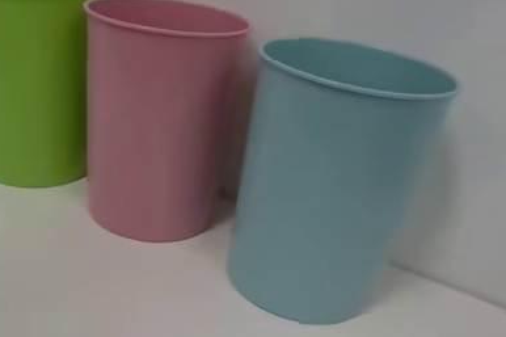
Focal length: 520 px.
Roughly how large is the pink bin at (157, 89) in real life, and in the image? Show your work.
Actual size ≈ 26.4 cm
Edge pixels: (167, 0), (167, 240)
Apparent size = 240 - 0 = 240 px
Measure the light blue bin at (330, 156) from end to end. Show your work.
Actual size ≈ 26.2 cm
Edge pixels: (282, 314), (367, 47)
Apparent size = √((367 - 282)² + (314 - 47)²) = 280 px
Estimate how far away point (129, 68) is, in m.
0.46
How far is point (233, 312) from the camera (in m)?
0.48
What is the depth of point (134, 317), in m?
0.46
